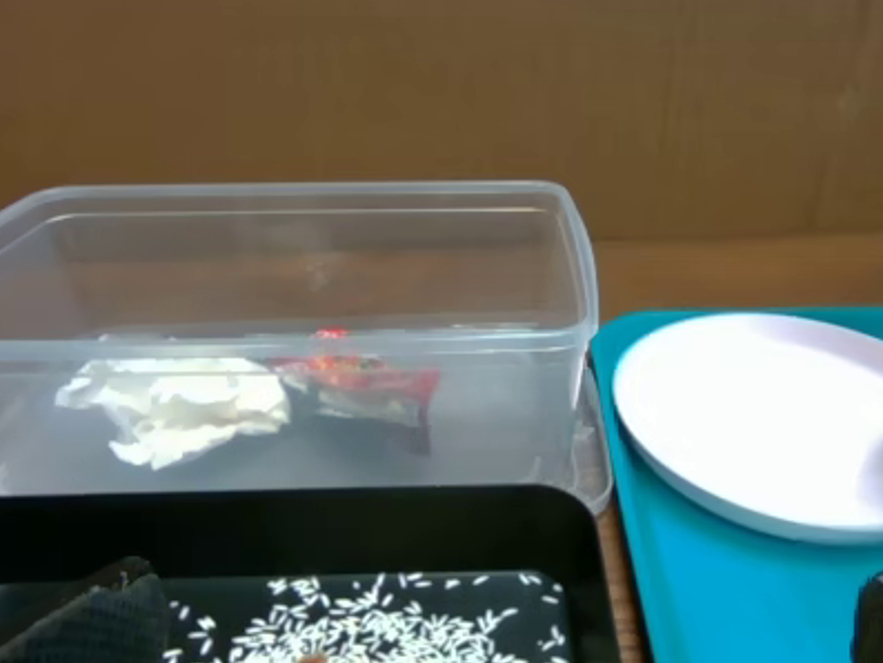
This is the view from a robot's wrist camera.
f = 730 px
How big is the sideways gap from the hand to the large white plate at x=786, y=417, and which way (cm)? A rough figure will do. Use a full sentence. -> For the fingers to line up with the large white plate at x=786, y=417, the hand should shift 15 cm to the right.
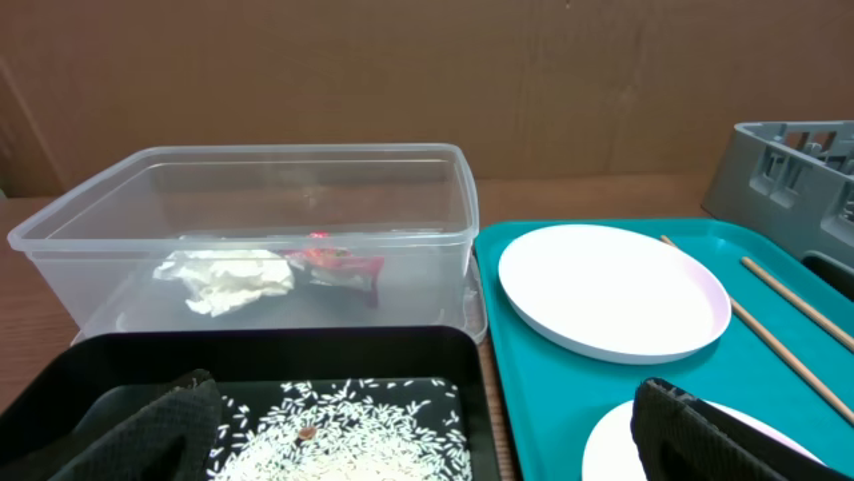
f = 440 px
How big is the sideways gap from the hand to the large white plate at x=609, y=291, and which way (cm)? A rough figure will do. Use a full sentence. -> For the fingers to line up with the large white plate at x=609, y=291, the hand should shift 16 cm to the right.
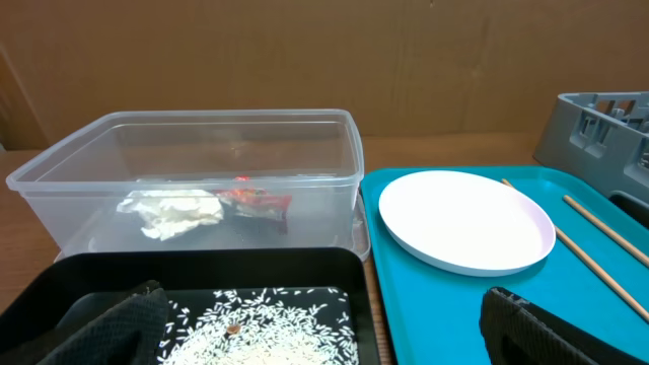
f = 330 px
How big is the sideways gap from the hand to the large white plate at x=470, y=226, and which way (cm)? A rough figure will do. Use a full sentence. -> For the fingers to line up with the large white plate at x=470, y=226, the hand should shift 17 cm to the right.
